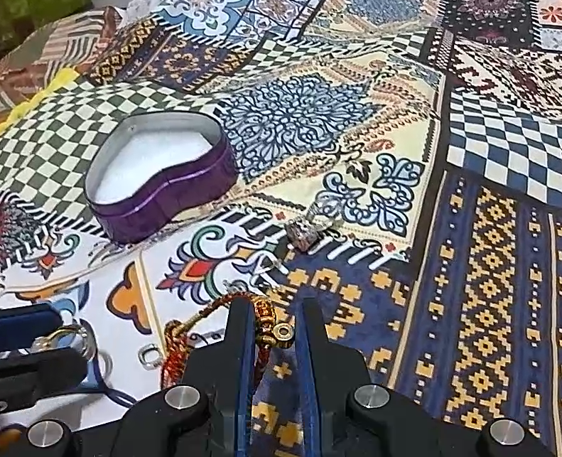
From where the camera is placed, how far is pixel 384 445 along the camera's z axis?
71 millimetres

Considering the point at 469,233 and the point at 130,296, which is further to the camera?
the point at 469,233

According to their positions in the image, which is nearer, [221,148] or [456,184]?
[456,184]

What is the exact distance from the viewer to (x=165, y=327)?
0.187 meters

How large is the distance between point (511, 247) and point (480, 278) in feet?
0.100

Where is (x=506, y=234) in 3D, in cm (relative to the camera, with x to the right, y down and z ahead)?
(12.3, 0.5, 21.8)

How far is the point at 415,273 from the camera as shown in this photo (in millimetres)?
203

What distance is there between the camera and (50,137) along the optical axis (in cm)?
35.6

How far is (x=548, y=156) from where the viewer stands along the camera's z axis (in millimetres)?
250

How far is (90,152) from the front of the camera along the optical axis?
0.347 metres

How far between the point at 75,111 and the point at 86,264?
0.192m

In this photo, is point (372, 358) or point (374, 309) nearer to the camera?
point (372, 358)

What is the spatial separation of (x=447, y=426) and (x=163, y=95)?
1.343ft

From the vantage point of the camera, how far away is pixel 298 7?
559mm

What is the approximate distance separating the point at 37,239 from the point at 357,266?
23.6cm

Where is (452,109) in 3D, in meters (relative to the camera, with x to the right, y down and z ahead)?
(0.128, -0.086, 0.300)

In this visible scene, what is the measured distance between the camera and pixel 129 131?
319mm

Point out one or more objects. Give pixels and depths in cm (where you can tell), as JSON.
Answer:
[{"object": "red cord bracelet", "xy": [263, 321]}, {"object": "small silver charm", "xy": [304, 234], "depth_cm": 21.5}, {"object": "small silver ring", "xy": [148, 357]}]
